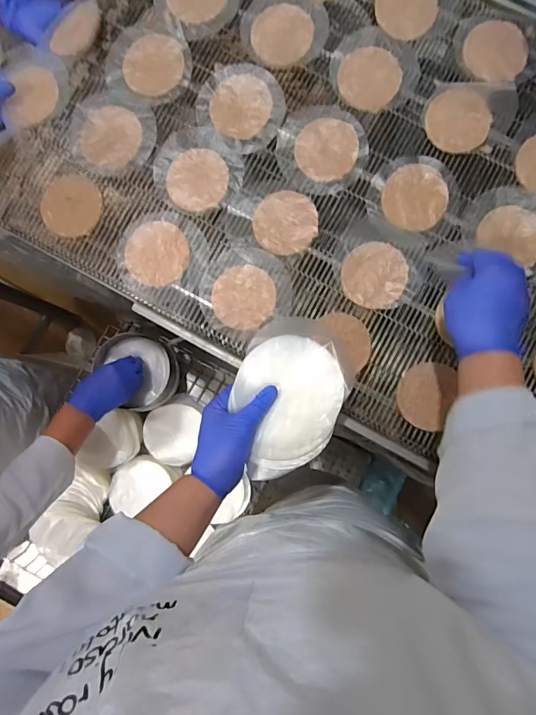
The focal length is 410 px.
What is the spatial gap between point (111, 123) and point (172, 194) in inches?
5.34

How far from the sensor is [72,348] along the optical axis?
1610mm

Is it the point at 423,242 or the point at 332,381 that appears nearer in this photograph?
the point at 332,381

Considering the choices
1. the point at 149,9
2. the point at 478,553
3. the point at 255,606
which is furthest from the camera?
the point at 149,9

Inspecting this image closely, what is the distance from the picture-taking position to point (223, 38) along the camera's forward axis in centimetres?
57.8

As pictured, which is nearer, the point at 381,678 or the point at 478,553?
the point at 381,678

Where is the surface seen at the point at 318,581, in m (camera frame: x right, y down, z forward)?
(0.031, 0.137, 0.252)

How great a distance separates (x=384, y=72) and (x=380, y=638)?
658 millimetres

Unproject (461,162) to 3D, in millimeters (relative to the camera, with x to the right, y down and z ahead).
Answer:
(260, -263, 552)

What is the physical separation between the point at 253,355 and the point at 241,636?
0.297m

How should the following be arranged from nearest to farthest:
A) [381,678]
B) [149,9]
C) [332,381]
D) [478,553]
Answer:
[381,678] < [478,553] < [332,381] < [149,9]

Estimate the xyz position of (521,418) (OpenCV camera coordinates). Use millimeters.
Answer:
(229, 56, 370)

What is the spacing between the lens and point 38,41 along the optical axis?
63.4cm

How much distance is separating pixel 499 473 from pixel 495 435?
34 mm

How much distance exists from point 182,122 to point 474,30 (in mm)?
429

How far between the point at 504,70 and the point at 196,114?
0.433 m

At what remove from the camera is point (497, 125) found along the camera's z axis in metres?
0.561

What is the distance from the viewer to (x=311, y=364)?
45.9 cm

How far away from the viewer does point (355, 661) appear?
187 mm

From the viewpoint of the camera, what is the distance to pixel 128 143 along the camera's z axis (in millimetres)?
570

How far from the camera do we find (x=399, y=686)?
0.576 feet

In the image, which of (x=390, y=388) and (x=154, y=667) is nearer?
(x=154, y=667)

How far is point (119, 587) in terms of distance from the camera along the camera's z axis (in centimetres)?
34.8
